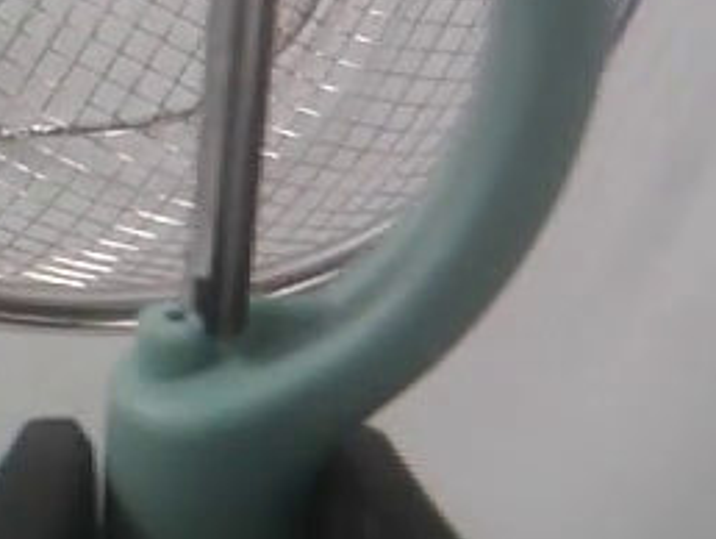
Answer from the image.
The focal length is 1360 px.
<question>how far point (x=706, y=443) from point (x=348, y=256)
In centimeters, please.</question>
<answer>10.7 cm.</answer>
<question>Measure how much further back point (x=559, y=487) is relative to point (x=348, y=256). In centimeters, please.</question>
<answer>6.6 cm.</answer>
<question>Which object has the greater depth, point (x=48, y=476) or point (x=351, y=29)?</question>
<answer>Point (x=351, y=29).</answer>
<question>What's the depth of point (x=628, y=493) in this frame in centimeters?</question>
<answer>27.9 cm.</answer>
